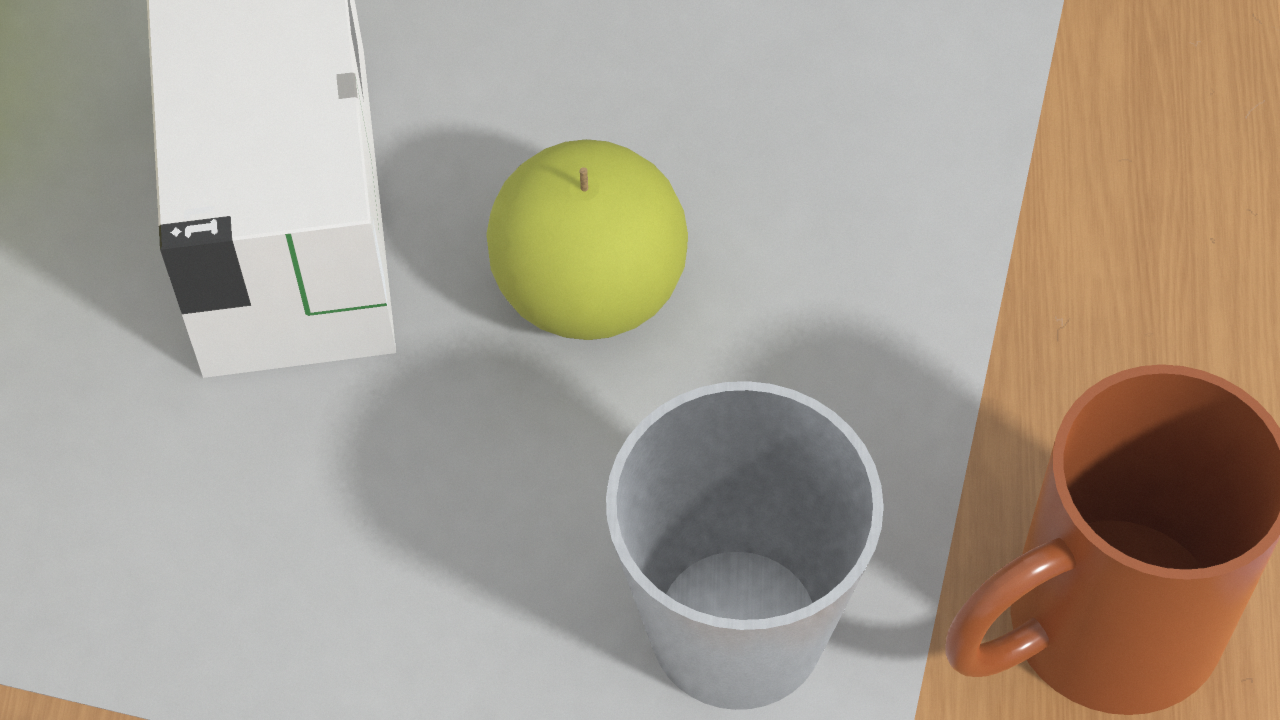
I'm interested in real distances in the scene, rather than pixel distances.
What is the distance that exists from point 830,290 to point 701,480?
0.387 ft

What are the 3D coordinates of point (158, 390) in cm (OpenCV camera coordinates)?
(-16.3, 1.0, 82.7)

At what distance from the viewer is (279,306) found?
79.6 centimetres

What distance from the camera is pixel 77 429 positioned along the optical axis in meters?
0.820

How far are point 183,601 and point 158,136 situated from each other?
0.149m

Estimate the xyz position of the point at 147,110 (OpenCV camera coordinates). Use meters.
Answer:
(-0.178, -0.090, 0.885)

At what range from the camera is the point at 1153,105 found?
88.1 cm

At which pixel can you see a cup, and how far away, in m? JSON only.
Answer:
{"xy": [742, 535], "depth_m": 0.782}

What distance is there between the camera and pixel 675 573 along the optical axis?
30.82 inches

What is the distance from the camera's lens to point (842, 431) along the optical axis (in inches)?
28.12

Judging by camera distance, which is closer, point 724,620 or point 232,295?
point 724,620

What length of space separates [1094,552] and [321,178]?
26.7 centimetres

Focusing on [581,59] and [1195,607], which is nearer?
[1195,607]

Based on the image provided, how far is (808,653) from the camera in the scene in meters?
0.730

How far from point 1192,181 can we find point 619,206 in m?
0.216

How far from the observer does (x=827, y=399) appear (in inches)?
32.36

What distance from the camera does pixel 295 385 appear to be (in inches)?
32.56

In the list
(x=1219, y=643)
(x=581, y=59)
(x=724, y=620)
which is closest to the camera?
(x=724, y=620)

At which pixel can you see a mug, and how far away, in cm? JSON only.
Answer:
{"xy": [1155, 503], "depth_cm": 77.9}
